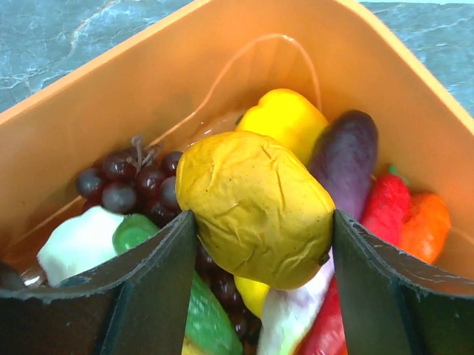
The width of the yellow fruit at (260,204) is 7.9 centimeters.
